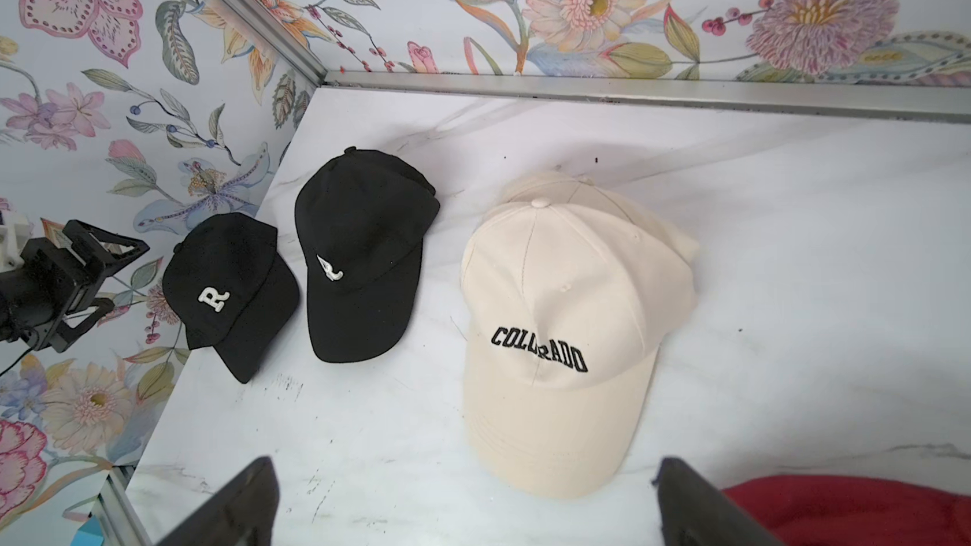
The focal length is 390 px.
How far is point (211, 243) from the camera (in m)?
0.542
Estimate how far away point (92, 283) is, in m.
0.409
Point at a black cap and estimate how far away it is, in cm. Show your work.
Pixel: (368, 206)
Edges: (325, 361), (381, 152)
Size in the image = sqrt((381 - 325)**2 + (361 - 152)**2) = 216 px
Physical size ~ 24.1 cm
Distance = focal length * physical size / size in the image = 390 * 24.1 / 216 = 43.5 cm
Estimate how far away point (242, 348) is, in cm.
52.1
